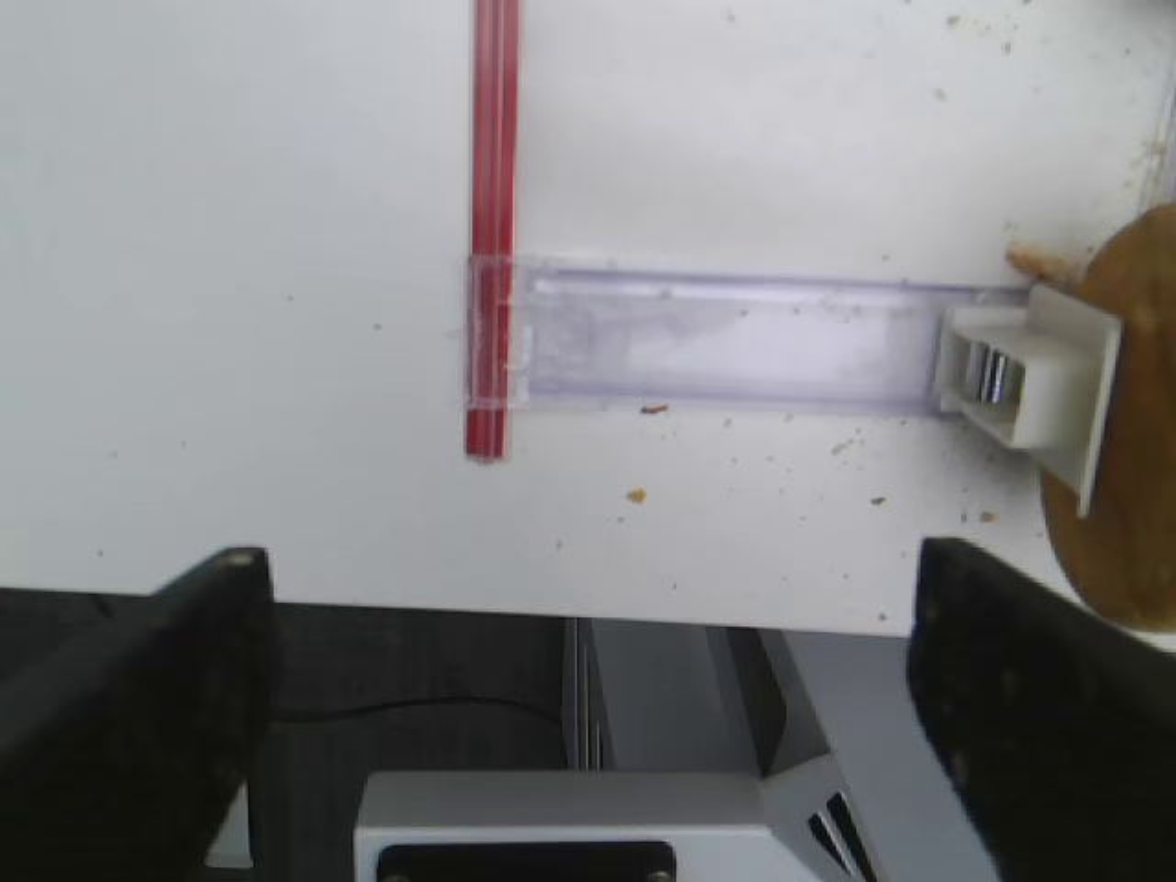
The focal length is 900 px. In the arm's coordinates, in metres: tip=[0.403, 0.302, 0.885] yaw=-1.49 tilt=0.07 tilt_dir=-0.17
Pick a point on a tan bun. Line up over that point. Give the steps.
Tan bun: at (1129, 421)
Where the gripper would land: (581, 367)
Error right in the picture ≈ 0.107 m
Error up in the picture ≈ 0.004 m
Picture right, in the arm's axes = (cos(yaw), sin(yaw)) = (cos(-1.49), sin(-1.49)) = (0.081, -0.997)
Picture up, in the arm's axes = (-sin(yaw), cos(yaw)) = (0.997, 0.081)
Move = error right · picture right + error up · picture up = 0.107 · (0.081, -0.997) + 0.004 · (0.997, 0.081) = (0.013, -0.106) m
New position = tip + move = (0.403, 0.302) + (0.013, -0.106) = (0.416, 0.196) m
Distance to move = √(0.013² + (-0.106)²) = 0.107 m
Lined up already (within 0.02 m)? 0.107 ≥ 0.02, so no
